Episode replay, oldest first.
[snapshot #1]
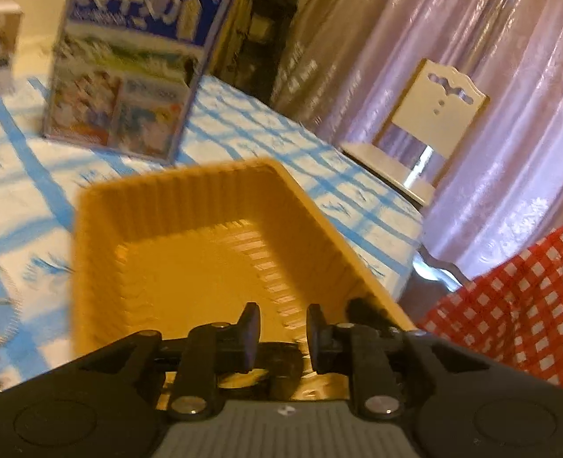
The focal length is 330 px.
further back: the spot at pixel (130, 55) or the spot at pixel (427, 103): the spot at pixel (427, 103)
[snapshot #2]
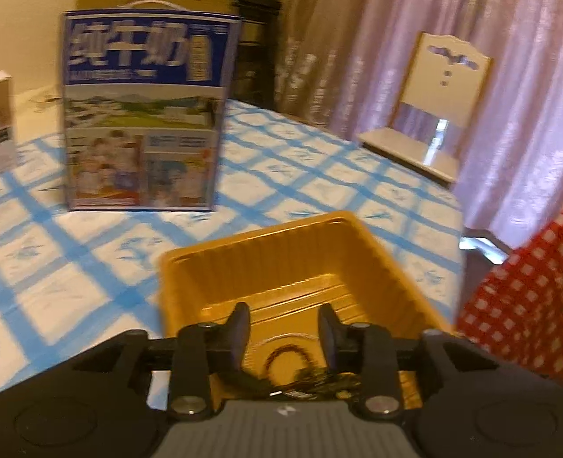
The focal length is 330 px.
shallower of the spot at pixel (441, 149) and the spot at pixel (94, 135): the spot at pixel (94, 135)
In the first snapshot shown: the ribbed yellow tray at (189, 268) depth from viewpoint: 31.9cm
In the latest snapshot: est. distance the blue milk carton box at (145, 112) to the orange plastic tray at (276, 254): 24.3cm
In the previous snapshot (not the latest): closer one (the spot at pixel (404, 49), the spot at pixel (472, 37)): the spot at pixel (472, 37)
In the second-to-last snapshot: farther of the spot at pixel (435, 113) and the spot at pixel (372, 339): the spot at pixel (435, 113)
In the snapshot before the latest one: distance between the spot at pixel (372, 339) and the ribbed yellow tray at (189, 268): 25.8cm
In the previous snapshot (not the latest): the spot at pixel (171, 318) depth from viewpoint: 27.1cm
